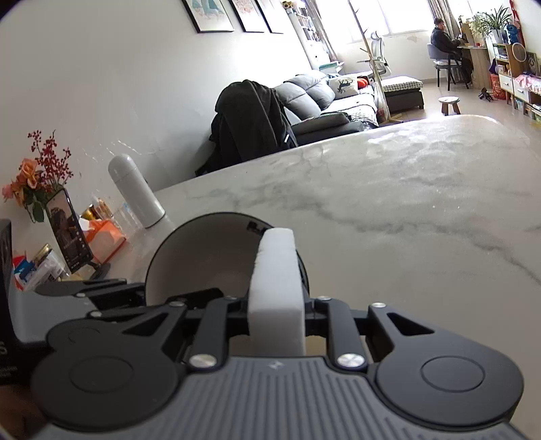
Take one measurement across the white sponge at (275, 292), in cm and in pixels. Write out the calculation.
Actual size ~ 1.8 cm
Endpoints: (249, 293), (302, 291)
Apparent size = sqrt((302 - 249)**2 + (293 - 291)**2) = 53 px
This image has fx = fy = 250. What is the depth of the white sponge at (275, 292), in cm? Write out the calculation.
Depth = focal length * actual size / apparent size = 250 * 1.8 / 53 = 8.5 cm
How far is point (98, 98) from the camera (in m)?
0.76
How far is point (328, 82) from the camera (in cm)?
279.8
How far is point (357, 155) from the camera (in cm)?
40.0
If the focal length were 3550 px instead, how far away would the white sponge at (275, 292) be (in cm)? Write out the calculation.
Depth = focal length * actual size / apparent size = 3550 * 1.8 / 53 = 120.6 cm
